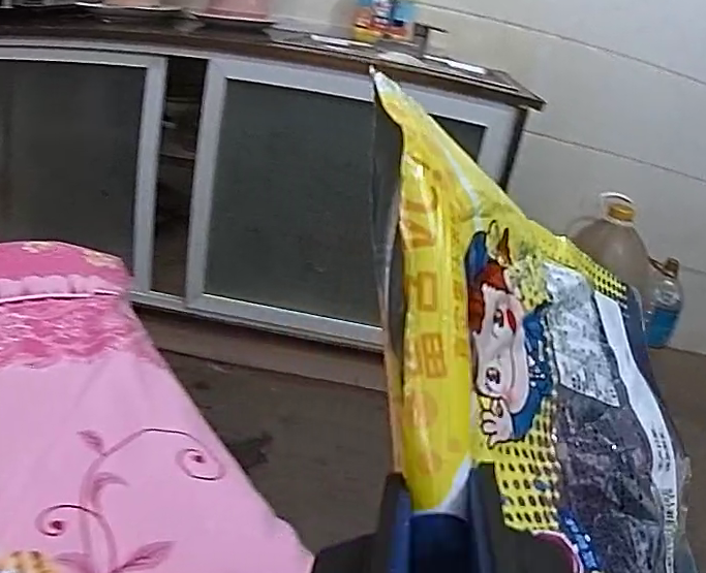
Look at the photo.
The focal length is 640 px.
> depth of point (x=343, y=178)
Around 4.2 ft
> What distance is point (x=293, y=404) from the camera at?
Around 4.6 ft
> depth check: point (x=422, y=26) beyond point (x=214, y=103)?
Yes
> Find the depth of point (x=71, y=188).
Around 4.6 ft
